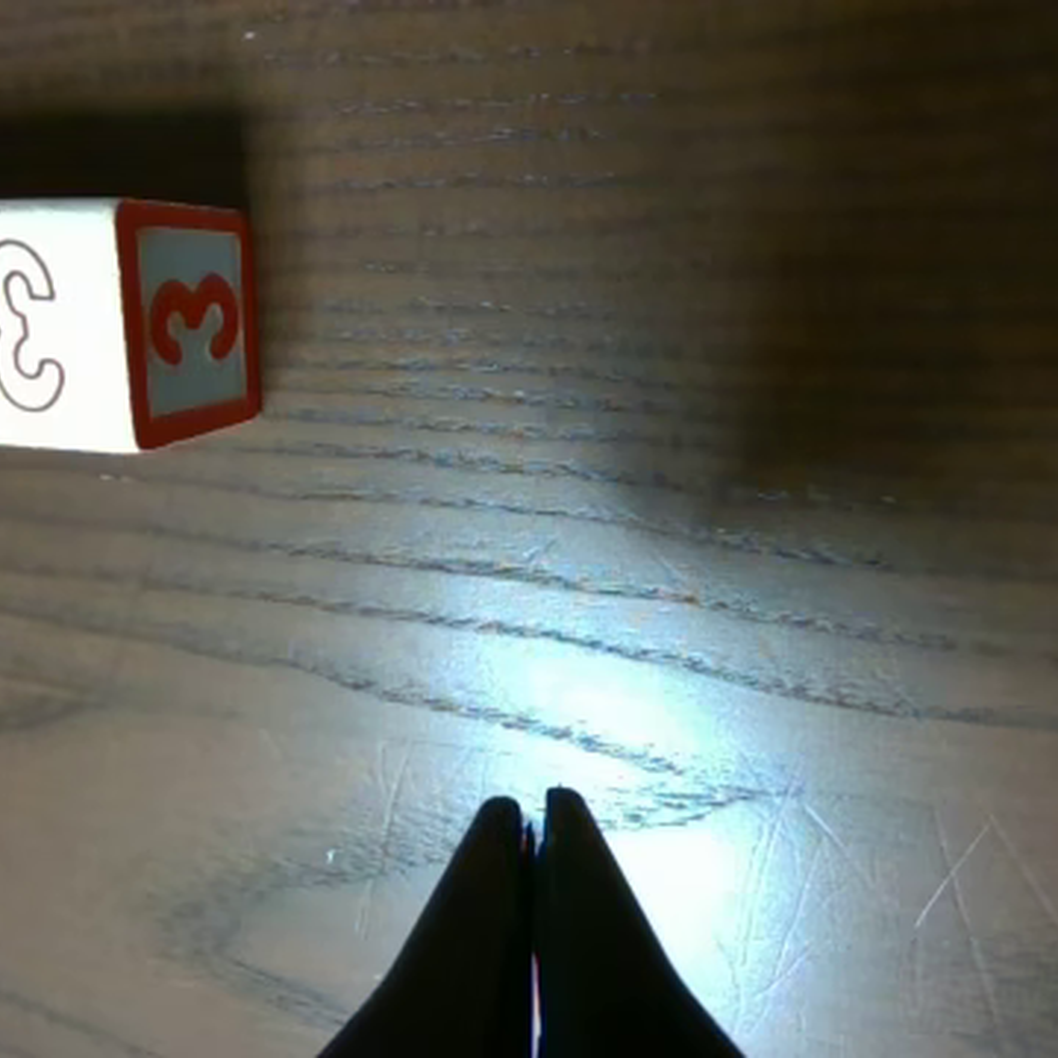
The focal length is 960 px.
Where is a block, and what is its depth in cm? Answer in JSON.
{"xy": [83, 295], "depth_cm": 10.8}
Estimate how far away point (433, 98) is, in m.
0.121
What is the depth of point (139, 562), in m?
0.152
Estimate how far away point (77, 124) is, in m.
0.135
